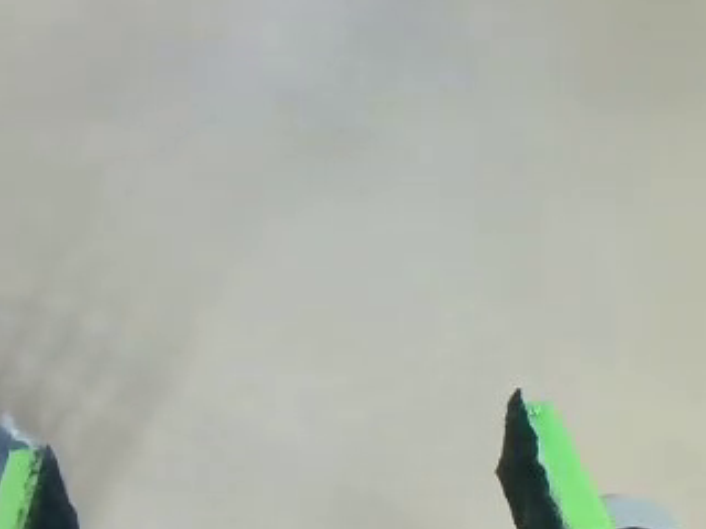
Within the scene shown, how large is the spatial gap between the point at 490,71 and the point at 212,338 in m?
0.156

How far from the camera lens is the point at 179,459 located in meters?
0.313

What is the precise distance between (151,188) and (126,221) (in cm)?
1.6

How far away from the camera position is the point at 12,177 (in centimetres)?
30.2

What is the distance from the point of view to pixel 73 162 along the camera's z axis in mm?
304

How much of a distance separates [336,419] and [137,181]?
0.406 ft

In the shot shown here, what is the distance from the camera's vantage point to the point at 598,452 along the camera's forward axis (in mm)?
329

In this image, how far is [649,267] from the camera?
1.075 ft

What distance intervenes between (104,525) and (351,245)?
0.156 metres

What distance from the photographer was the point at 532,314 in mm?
324

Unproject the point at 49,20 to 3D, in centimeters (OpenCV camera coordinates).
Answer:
(-12.3, -10.0, 30.1)

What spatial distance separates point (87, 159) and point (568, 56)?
0.664 feet

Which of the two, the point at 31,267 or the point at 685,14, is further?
the point at 685,14

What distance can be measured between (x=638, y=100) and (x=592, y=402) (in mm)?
130

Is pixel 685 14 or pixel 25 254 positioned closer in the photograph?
pixel 25 254

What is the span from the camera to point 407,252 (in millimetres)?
318

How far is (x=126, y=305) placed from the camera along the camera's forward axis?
30.9cm

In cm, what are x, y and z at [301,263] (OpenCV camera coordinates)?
(-2.0, 0.0, 31.4)

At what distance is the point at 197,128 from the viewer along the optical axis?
1.012 feet

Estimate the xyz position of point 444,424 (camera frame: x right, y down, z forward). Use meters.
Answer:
(0.038, 0.065, 0.322)
